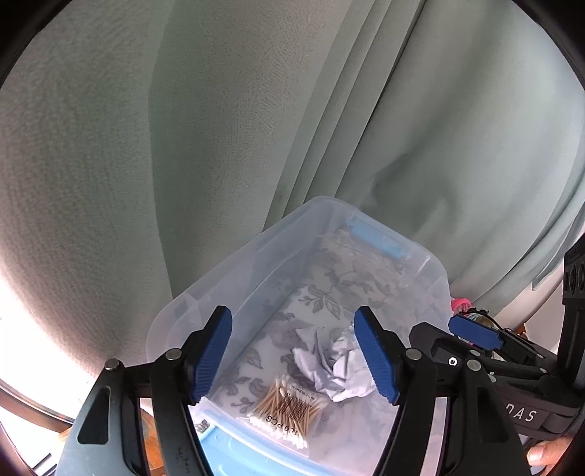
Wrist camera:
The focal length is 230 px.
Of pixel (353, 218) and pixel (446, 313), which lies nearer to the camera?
pixel (446, 313)
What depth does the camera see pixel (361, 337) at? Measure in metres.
0.098
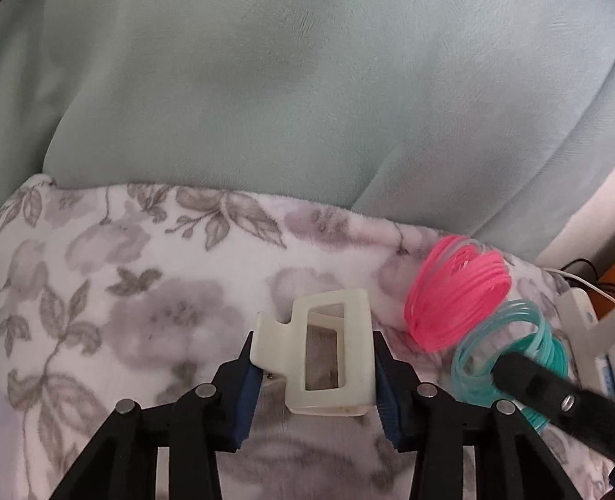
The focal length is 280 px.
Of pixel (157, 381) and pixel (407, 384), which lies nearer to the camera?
pixel (407, 384)
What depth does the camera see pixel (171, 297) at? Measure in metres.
0.135
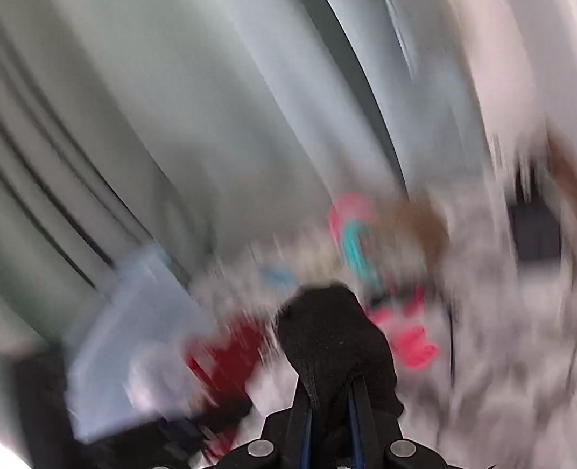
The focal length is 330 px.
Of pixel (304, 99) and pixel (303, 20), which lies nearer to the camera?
pixel (303, 20)
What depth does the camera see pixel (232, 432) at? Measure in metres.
0.179
